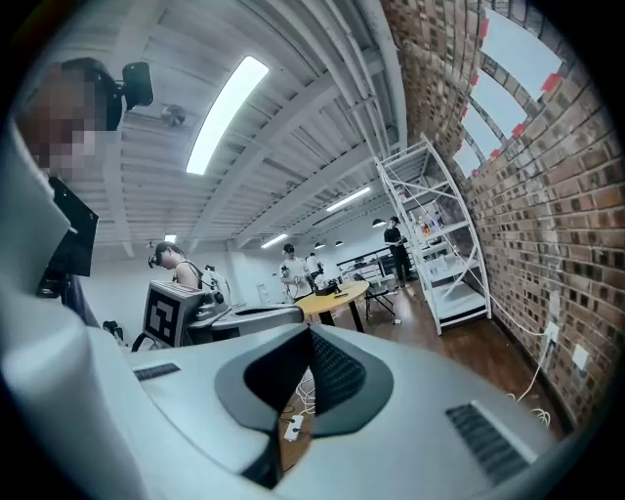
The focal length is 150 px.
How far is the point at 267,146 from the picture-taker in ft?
5.042

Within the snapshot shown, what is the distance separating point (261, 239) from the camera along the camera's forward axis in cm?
481.5

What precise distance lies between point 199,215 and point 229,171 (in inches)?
56.84

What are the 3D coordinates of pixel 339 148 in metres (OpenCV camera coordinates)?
(0.502, -1.789, 2.368)

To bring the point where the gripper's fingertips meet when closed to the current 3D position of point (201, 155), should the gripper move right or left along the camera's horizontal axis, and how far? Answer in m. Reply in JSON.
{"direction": "left", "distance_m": 0.981}

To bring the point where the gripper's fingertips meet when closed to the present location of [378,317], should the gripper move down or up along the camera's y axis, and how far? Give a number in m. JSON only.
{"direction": "down", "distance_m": 1.050}

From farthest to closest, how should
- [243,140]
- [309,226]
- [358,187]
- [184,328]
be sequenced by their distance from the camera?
[309,226]
[358,187]
[243,140]
[184,328]

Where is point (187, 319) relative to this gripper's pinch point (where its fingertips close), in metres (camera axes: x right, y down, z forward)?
(-0.133, 0.029, 0.018)

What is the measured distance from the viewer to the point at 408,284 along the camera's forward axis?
284.7cm

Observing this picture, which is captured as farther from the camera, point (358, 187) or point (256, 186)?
point (358, 187)

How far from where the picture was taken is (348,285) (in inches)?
72.09

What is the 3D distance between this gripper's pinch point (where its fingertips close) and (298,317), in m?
0.082

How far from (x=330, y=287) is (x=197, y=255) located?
403.1 centimetres

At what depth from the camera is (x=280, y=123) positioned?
1.348 metres

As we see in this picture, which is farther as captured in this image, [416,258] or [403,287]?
[403,287]

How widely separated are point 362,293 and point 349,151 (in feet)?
8.313

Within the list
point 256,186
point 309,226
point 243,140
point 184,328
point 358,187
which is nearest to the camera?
point 184,328

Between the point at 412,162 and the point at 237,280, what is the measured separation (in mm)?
4845

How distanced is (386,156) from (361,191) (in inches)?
35.11

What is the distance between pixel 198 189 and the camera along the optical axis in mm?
2031

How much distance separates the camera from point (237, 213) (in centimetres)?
330.9

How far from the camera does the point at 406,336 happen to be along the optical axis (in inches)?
51.96

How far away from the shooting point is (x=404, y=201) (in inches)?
50.45

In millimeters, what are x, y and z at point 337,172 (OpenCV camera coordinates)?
(496, -1447, 2650)

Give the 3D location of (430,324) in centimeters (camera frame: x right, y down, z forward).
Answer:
(136.3, 89.9, 130.1)

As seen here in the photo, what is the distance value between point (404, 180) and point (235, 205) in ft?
10.614

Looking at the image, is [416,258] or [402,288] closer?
[416,258]
